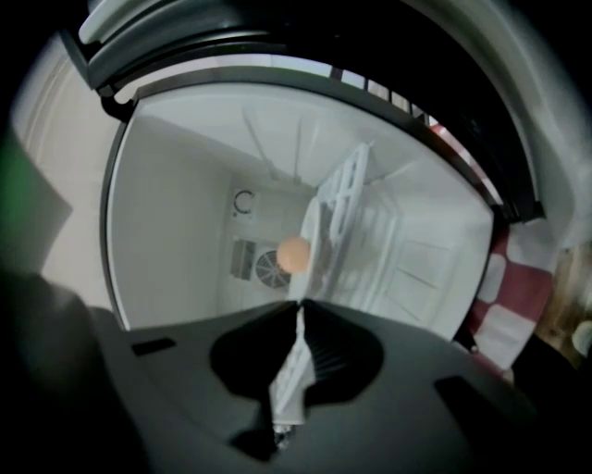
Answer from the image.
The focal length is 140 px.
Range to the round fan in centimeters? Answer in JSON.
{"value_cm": 26.9}
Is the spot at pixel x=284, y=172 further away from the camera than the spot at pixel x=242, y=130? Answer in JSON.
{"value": true}
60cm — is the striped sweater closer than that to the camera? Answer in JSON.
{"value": null}
